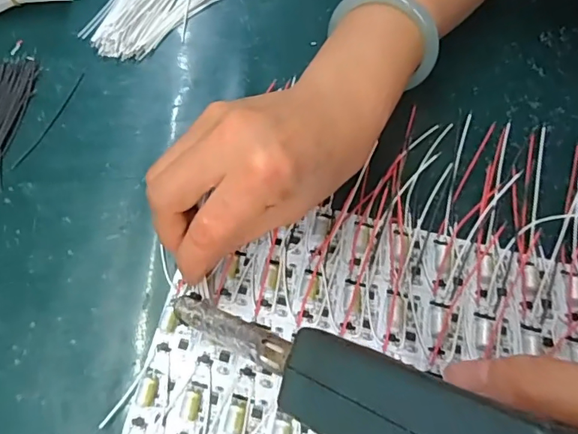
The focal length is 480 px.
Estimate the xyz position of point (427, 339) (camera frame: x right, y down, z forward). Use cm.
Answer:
(6.9, 6.0, 27.2)

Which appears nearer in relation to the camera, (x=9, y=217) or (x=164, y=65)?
(x=9, y=217)

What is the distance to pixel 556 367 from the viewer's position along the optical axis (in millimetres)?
175

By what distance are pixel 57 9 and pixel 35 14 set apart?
0.68 inches

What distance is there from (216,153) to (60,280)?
12.3 cm

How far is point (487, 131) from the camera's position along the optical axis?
31.8 cm

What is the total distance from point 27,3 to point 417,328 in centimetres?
34.5

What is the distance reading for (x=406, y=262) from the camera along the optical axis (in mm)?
283

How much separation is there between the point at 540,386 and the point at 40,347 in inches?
8.75

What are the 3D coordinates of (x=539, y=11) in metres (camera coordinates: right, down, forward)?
(0.186, -0.157, 0.366)

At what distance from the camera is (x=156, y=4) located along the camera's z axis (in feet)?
1.10

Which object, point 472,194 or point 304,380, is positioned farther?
point 472,194

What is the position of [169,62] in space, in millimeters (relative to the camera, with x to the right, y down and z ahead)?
(-85, -109, 320)

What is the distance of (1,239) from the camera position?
0.27m

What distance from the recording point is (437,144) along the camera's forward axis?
1.027 ft

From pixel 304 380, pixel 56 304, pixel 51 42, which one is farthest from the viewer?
pixel 51 42

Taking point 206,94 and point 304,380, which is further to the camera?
point 206,94

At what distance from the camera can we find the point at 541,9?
36.7cm

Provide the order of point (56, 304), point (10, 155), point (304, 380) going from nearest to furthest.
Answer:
point (304, 380), point (56, 304), point (10, 155)

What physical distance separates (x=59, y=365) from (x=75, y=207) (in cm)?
8.6

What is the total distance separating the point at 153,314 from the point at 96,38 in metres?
0.20

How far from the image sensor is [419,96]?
321mm

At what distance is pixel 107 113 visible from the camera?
0.30 metres
